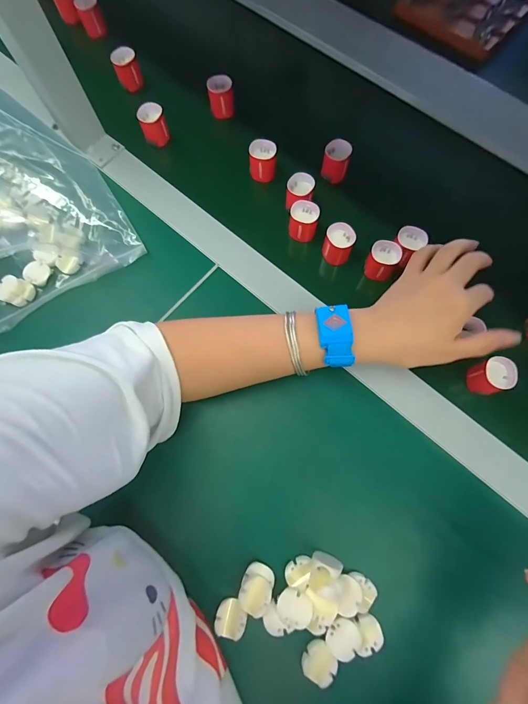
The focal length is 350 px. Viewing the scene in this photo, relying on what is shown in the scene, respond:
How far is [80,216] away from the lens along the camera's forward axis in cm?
39.0

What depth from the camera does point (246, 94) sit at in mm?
1030

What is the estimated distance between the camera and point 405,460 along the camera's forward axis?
1.040 ft

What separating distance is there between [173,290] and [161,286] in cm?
1.4

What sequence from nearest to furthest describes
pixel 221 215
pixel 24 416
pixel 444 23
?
1. pixel 24 416
2. pixel 221 215
3. pixel 444 23

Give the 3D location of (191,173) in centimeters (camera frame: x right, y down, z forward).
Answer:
(-10.0, -24.7, 48.1)

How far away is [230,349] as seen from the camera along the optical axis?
304 millimetres

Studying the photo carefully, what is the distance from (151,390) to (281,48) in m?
1.127

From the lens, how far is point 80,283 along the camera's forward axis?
0.370m

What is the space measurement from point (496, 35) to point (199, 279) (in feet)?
1.719

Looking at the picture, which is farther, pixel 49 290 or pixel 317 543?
pixel 49 290

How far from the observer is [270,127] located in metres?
1.085

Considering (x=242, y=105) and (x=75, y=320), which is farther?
(x=242, y=105)

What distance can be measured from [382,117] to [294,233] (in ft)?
2.788

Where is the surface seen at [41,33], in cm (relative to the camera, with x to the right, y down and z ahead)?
(-20.3, -29.0, 31.7)

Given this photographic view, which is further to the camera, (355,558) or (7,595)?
(355,558)

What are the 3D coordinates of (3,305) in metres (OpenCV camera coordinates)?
(-0.275, -0.049, 0.367)

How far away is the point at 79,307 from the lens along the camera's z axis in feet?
1.197

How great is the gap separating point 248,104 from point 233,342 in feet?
3.408

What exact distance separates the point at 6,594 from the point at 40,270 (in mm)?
336

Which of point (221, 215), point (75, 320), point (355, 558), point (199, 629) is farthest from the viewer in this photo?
point (221, 215)

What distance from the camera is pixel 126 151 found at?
0.432 metres

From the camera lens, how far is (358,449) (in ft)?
1.052
